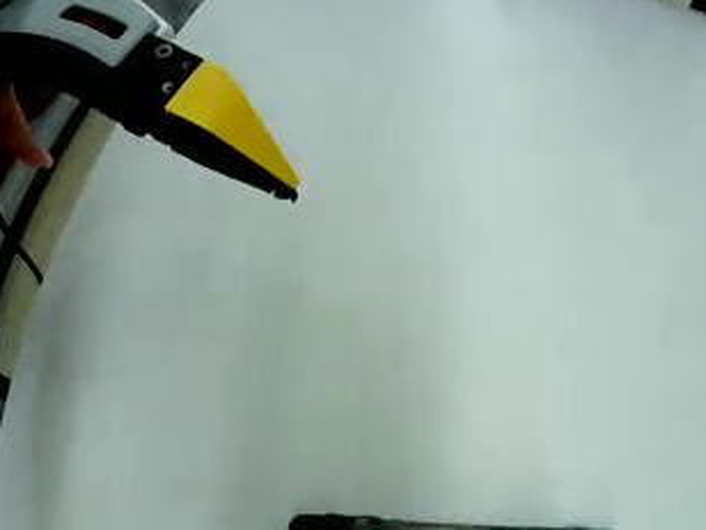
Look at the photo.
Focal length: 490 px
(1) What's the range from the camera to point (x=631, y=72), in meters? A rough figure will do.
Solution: 0.32 meters
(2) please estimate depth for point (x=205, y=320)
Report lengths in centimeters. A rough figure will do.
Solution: 23 centimeters
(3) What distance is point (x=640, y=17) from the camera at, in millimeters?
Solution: 372 millimeters
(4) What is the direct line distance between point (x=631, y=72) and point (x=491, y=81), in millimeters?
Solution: 122 millimeters
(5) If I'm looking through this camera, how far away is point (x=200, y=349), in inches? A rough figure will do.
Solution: 9 inches
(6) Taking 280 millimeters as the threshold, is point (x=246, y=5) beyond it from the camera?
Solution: Yes
